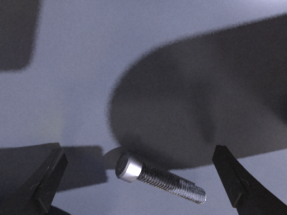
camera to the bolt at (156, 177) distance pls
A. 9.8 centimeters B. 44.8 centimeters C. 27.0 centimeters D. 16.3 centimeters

A. 9.8 centimeters

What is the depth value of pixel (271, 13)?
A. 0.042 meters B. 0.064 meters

B. 0.064 meters

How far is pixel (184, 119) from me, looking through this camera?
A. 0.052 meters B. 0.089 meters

B. 0.089 meters

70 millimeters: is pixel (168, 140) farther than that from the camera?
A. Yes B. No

A. Yes

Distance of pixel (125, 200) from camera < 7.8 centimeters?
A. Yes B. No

B. No

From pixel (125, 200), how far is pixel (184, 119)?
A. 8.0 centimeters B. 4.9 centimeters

A. 8.0 centimeters

